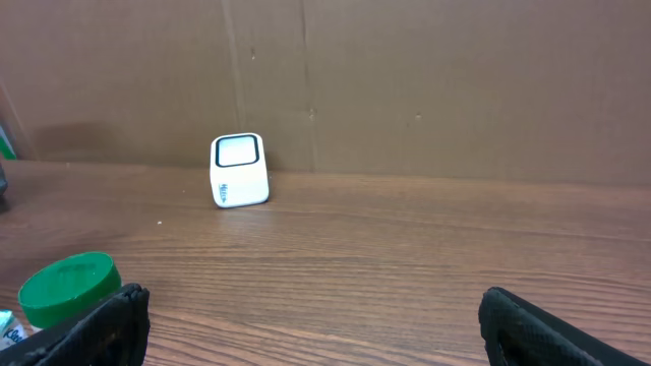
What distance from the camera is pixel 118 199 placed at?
0.591 meters

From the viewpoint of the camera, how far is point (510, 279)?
359 millimetres

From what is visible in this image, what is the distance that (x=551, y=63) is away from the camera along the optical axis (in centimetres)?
48.9

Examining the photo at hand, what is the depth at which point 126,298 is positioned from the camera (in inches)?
3.32

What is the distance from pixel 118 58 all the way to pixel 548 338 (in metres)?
0.805

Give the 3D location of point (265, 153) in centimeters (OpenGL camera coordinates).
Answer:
(-11.5, 5.8, -67.2)

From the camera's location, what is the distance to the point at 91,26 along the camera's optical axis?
649mm

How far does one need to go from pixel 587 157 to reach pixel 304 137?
479 mm

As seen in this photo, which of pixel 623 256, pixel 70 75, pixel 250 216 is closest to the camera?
pixel 623 256

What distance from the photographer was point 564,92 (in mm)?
501

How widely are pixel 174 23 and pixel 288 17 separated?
0.223 metres

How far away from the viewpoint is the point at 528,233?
1.421 feet

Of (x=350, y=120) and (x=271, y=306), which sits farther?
(x=350, y=120)

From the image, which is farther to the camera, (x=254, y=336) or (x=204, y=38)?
(x=204, y=38)

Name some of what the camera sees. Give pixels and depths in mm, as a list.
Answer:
- scanner (240, 170): 528 mm

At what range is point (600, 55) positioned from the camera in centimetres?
47.1

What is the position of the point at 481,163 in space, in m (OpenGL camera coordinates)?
(0.279, 0.033, -0.577)

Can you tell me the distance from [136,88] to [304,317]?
610mm
